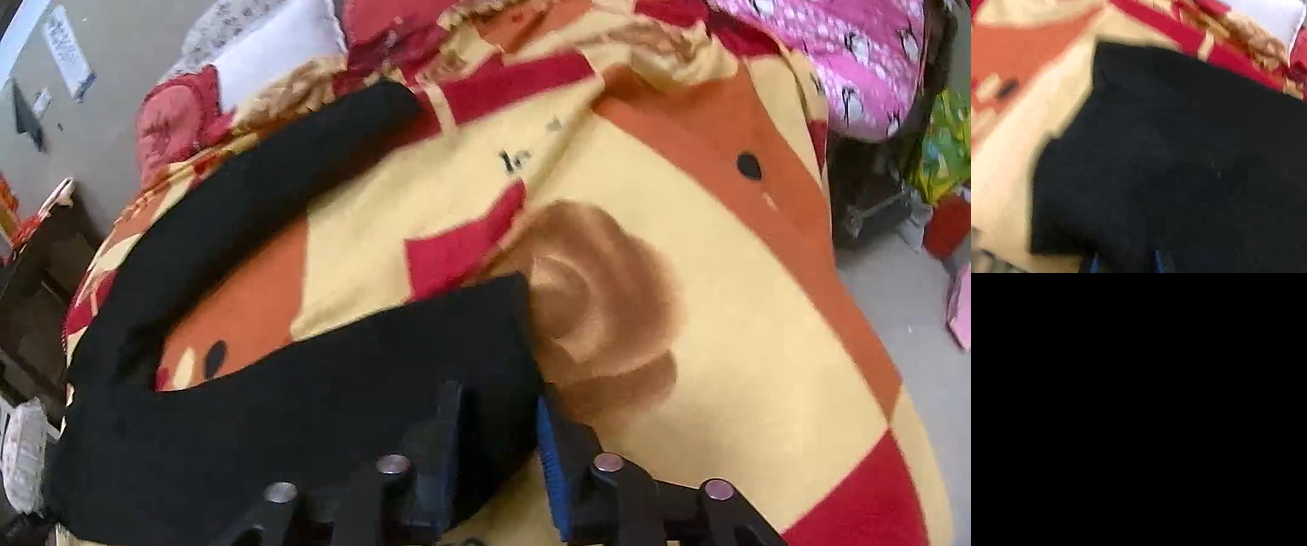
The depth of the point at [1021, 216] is 13 cm.
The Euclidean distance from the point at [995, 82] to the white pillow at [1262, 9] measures 80 cm.
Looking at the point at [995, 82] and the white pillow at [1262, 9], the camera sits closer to the point at [995, 82].
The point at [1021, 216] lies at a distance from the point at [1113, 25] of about 23 cm.
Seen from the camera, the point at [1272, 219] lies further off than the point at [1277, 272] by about 3 cm.
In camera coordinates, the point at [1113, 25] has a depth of 27 cm.
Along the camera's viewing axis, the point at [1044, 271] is 11 cm out.
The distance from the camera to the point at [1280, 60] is 72 cm.
